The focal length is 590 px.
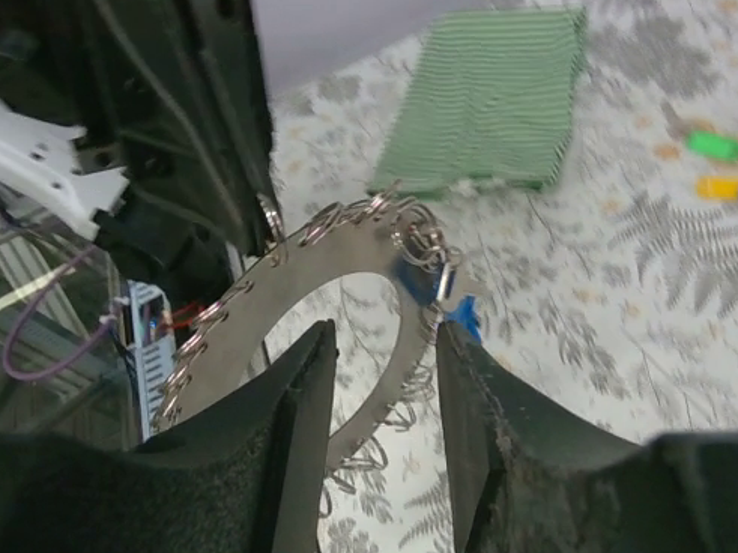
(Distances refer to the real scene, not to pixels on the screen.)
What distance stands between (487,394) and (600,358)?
1.316 ft

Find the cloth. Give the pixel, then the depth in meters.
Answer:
(489, 101), 0.627 meters

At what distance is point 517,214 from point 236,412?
497 mm

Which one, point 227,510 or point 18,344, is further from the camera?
point 18,344

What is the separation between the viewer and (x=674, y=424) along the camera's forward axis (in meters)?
0.42

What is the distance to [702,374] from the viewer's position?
42.9 centimetres

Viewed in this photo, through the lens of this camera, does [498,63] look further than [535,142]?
Yes

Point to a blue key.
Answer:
(459,314)

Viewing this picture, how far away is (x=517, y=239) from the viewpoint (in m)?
0.54

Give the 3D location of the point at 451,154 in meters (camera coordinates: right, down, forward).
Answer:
(0.085, -0.126, 0.599)

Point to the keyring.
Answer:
(298, 284)

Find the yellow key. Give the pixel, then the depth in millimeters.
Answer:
[723,187], 500 millimeters

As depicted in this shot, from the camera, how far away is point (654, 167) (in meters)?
0.53

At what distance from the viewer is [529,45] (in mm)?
648

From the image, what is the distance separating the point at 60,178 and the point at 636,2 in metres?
0.63

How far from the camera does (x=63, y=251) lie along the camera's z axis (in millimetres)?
771

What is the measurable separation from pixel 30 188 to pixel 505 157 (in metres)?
0.42

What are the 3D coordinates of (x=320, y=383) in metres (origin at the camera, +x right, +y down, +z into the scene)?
(-0.008, 0.019, 0.103)

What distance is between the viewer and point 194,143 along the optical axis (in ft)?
0.58

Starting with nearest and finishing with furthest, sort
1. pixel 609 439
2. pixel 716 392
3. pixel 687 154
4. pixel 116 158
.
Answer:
pixel 609 439 < pixel 116 158 < pixel 716 392 < pixel 687 154

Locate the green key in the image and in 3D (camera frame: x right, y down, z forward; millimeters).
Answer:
[717, 146], at (320, -119, 522)

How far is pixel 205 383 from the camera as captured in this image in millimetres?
188
